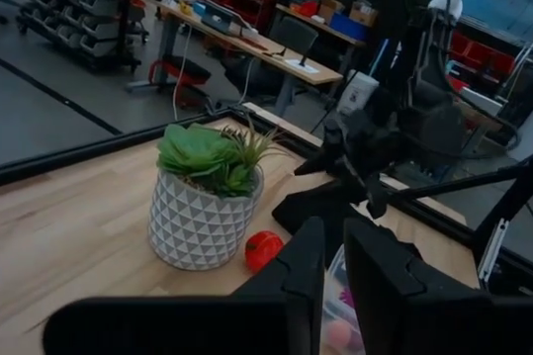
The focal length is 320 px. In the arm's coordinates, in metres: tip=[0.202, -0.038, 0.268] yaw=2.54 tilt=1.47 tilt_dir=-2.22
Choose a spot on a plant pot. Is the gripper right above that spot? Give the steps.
Plant pot: at (200, 221)
Where the gripper would land: below the picture
Error right in the picture ≈ -0.055 m
Error up in the picture ≈ 0.227 m
Picture right, in the arm's axes = (cos(yaw), sin(yaw)) = (cos(2.54), sin(2.54)) = (-0.824, 0.566)
Picture up, in the arm's axes = (-sin(yaw), cos(yaw)) = (-0.566, -0.824)
Move = error right × picture right + error up × picture up = -0.055 × (-0.824, 0.566) + 0.227 × (-0.566, -0.824) = (-0.083, -0.218) m
New position = tip + move = (0.202, -0.038) + (-0.083, -0.218) = (0.119, -0.256) m
Length of the move = √((-0.083)² + (-0.218)²) = 0.233 m
Lined up (within 0.02 m)? 0.233 ≥ 0.02, so no
